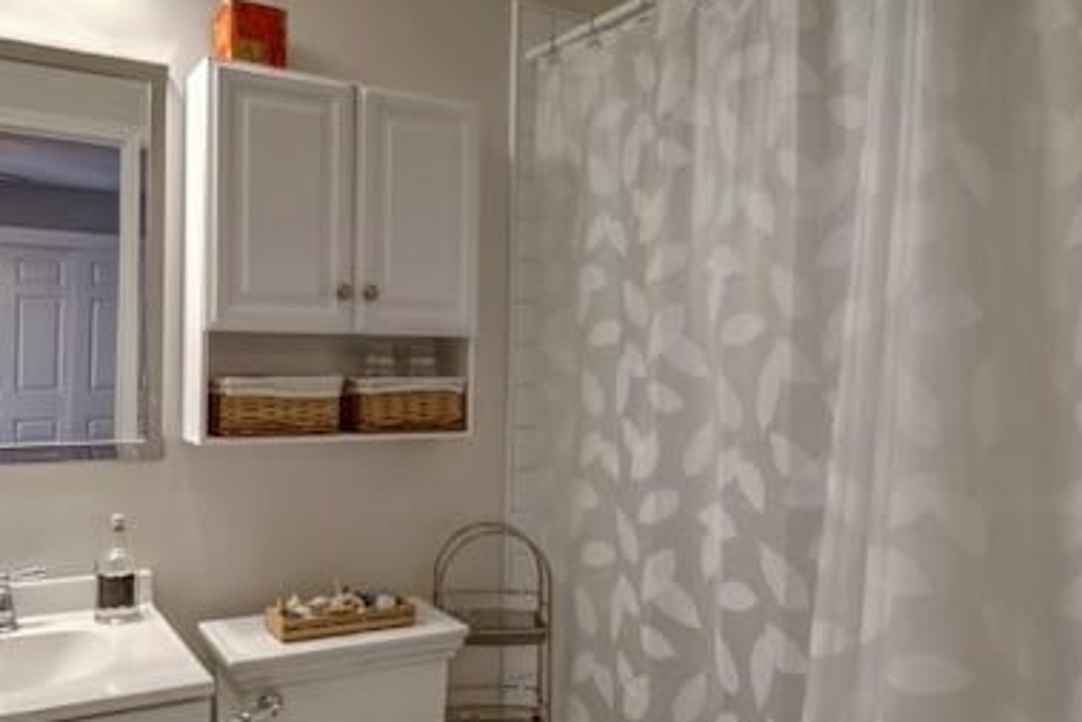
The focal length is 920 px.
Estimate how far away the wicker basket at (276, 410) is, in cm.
181.5
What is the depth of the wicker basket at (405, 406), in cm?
195.6
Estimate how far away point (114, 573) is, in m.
1.769
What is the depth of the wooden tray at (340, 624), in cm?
179.6
